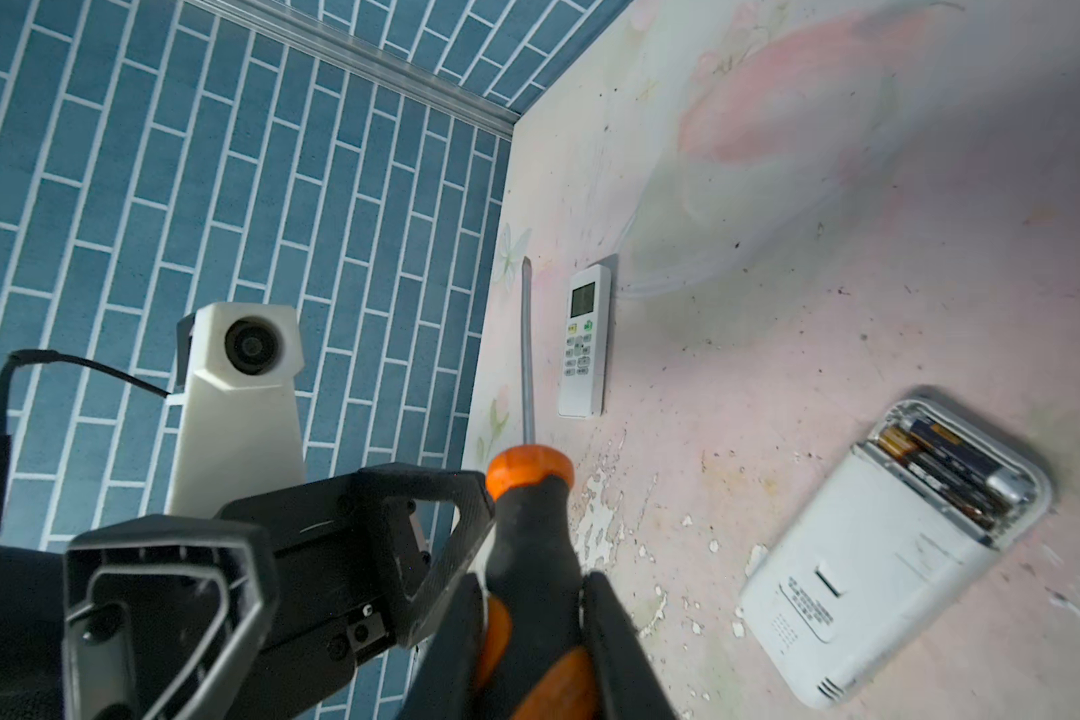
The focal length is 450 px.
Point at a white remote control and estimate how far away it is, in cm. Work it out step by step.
Location: (591, 282)
Edge pixels: (579, 417), (591, 266)
Size in the image = √((591 - 579)² + (417 - 266)²) = 151 px
Physical size ≈ 13.0 cm
Distance from the camera = focal length × physical size / size in the image = 450 × 13.0 / 151 = 38.7 cm
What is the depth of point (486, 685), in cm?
6.5
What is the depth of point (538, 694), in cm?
6.5
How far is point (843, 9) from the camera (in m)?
0.264
